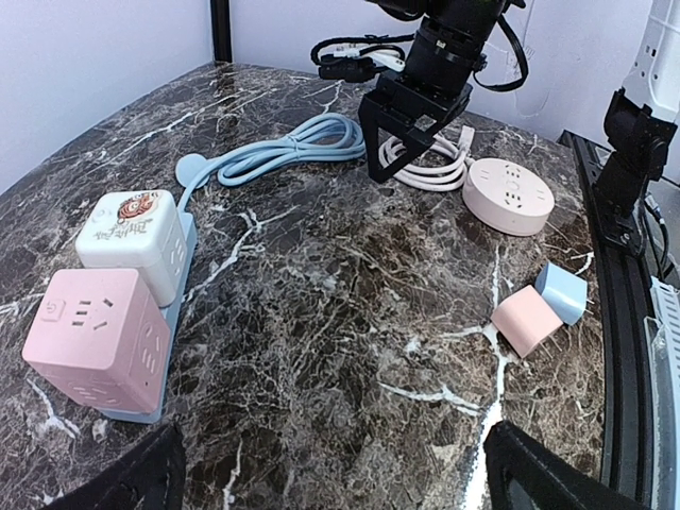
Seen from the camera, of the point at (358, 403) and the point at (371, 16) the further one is the point at (371, 16).
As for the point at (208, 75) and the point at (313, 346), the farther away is the point at (208, 75).
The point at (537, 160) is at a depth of 44.8 centimetres.
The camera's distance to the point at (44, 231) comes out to 30.6 centimetres.
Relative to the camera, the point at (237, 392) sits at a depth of 21.9 centimetres.
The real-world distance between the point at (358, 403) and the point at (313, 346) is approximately 5.0 centimetres.
